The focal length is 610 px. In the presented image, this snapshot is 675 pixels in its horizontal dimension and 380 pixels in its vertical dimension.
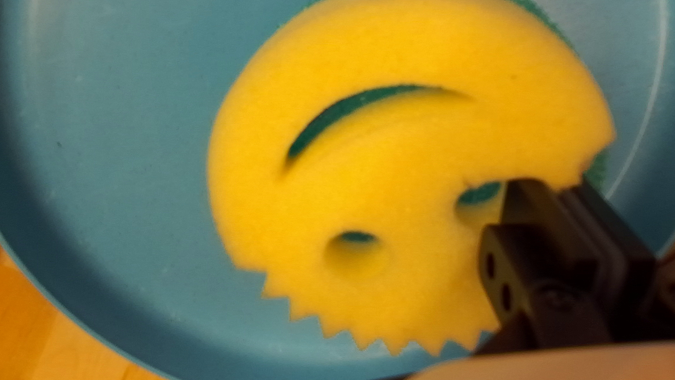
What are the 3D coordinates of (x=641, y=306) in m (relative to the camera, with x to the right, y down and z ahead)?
(0.057, 0.022, 0.118)

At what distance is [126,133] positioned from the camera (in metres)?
0.21

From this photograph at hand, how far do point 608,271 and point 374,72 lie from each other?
6.2 centimetres

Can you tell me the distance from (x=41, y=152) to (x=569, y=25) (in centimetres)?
18.4

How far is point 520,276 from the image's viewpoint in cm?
12.7

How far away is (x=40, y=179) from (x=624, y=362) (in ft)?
0.65

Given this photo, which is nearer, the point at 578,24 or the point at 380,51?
the point at 380,51

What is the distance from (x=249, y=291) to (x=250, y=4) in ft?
0.36

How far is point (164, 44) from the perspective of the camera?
0.20 metres

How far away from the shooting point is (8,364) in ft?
0.85

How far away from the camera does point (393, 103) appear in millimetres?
142

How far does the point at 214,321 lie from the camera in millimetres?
250

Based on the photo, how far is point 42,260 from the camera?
0.697 feet

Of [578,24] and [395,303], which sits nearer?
[395,303]

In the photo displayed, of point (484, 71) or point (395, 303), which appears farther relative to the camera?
point (395, 303)

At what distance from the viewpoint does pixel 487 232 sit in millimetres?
146

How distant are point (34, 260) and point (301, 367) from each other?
0.11 meters

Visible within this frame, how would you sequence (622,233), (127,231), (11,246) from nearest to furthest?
(622,233) → (11,246) → (127,231)

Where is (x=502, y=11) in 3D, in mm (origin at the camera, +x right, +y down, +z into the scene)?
(33, -36, 131)

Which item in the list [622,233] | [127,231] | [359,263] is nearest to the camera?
[622,233]

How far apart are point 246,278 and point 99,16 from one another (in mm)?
110

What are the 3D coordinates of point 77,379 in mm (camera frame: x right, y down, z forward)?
(-117, 85, 264)

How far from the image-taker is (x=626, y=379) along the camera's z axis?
7.6 centimetres
